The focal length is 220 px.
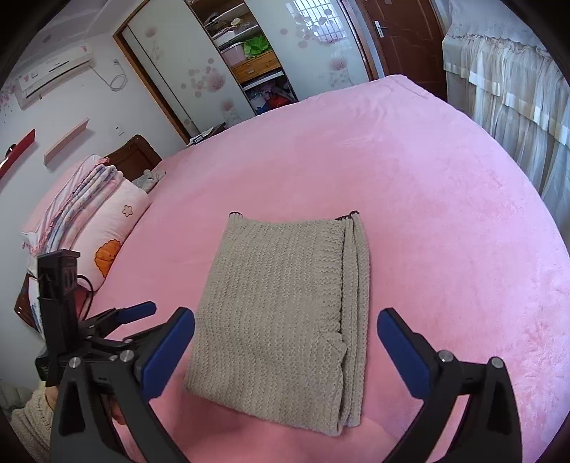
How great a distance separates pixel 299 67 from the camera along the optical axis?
56.13 inches

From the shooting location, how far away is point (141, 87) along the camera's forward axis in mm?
1334

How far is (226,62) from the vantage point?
1403 mm

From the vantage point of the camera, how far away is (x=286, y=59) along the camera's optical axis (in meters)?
1.379

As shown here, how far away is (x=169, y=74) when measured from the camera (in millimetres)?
1430

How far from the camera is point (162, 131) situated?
5.284ft

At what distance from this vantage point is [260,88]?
1.632 m

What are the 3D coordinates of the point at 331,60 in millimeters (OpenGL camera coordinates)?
(380, 1533, -1306)

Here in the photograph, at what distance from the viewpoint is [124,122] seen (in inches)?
49.17

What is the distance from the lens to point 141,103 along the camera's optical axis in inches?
53.75
